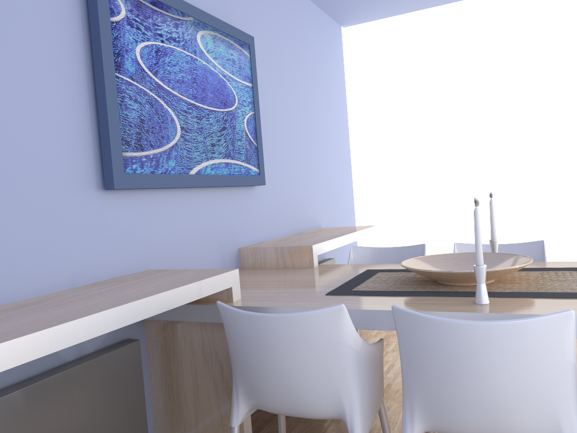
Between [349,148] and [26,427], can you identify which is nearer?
[26,427]

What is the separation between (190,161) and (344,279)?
3.02 ft

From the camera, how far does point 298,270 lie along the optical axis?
2654 millimetres

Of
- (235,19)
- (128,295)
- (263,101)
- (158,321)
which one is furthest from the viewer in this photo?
(263,101)

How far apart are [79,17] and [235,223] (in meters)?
1.34

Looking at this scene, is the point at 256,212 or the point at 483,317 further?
the point at 256,212

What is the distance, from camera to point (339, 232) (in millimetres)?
3472

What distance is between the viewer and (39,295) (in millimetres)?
1703

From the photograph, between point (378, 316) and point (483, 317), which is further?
point (378, 316)

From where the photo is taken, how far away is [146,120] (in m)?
2.13

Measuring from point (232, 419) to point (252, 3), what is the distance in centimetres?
254

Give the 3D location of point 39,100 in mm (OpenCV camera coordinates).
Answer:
(-869, -404, 1745)

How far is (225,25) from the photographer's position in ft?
9.01

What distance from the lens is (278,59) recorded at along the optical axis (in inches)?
137

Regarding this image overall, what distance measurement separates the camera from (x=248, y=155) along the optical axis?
114 inches

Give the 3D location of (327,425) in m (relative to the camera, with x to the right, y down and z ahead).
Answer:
(0.19, 1.01, 2.40)

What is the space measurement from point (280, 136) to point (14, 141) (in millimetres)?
2024

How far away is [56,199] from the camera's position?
5.86 ft

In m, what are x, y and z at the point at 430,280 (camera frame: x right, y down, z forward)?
(0.59, 0.26, 2.07)

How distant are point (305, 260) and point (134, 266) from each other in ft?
3.11

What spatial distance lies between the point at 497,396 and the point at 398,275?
39.3 inches

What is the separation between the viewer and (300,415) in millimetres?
1560

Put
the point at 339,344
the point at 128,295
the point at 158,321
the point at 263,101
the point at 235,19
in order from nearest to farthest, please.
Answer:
the point at 339,344 → the point at 128,295 → the point at 158,321 → the point at 235,19 → the point at 263,101
